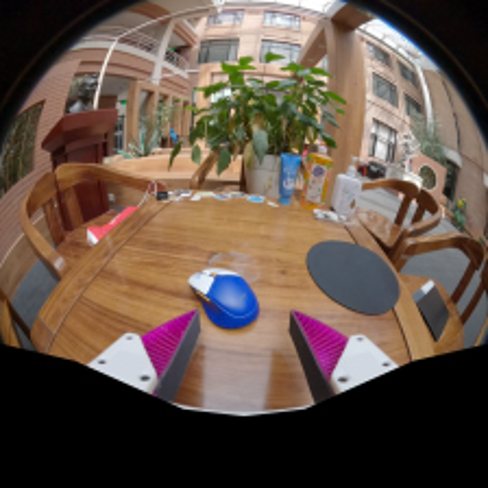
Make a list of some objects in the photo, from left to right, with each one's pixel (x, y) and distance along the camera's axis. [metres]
- red and white box: [94, 234], 0.529 m
- wooden chair: [197, 181], 0.881 m
- blue computer mouse: [229, 301], 0.210 m
- blue tube: [290, 164], 0.520 m
- orange bottle: [314, 192], 0.541 m
- white pump bottle: [347, 186], 0.516 m
- black round mouse pad: [351, 275], 0.306 m

